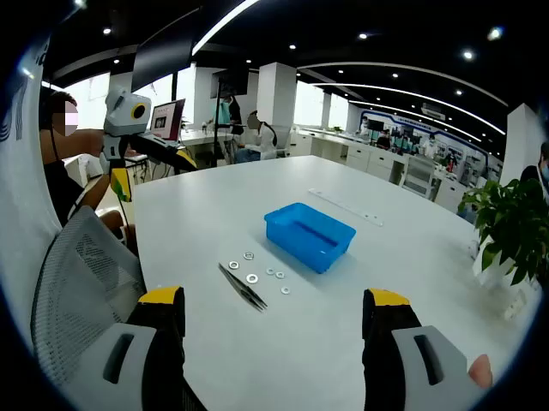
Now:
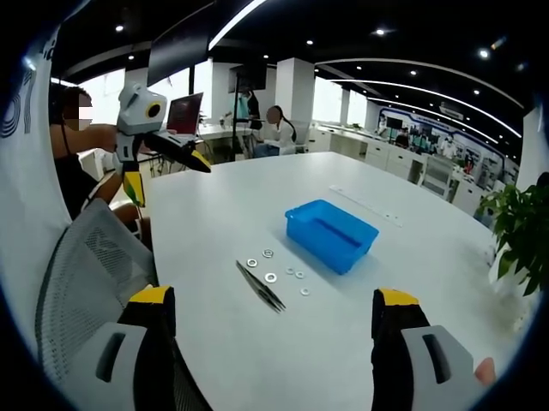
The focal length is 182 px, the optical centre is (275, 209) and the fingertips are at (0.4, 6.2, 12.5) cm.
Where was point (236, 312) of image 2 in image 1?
[220, 313]
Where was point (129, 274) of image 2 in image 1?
[116, 282]
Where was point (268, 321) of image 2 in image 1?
[251, 320]
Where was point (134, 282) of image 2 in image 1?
[121, 290]
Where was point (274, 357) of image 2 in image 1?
[258, 355]
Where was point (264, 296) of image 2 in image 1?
[246, 296]
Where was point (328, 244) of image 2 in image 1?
[307, 244]
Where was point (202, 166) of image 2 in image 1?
[188, 165]
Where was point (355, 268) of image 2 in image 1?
[334, 267]
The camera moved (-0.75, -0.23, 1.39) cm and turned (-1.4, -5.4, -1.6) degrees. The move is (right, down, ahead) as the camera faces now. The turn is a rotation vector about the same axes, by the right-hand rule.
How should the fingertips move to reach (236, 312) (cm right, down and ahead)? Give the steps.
Same point in image 1: (220, 313)
Lens distortion: too large to triangulate
Estimated depth ≈ 22.4 cm
Right of the camera ≈ -5.5 cm
Down from the camera ≈ 14.6 cm
From the fingertips = (right, down, depth) - fingertips = (-5.5, 14.6, 22.4) - (0.4, 6.2, 12.5) = (-5.9, 8.4, 9.9) cm
Between the fingers? no
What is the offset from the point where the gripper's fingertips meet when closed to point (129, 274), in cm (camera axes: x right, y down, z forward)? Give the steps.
Same point in image 1: (116, 282)
Lens distortion: too large to triangulate
Estimated depth ≈ 21.7 cm
Right of the camera ≈ -24.5 cm
Down from the camera ≈ 10.9 cm
From the fingertips = (right, down, depth) - fingertips = (-24.5, 10.9, 21.7) - (0.4, 6.2, 12.5) = (-24.9, 4.7, 9.2) cm
Between the fingers? no
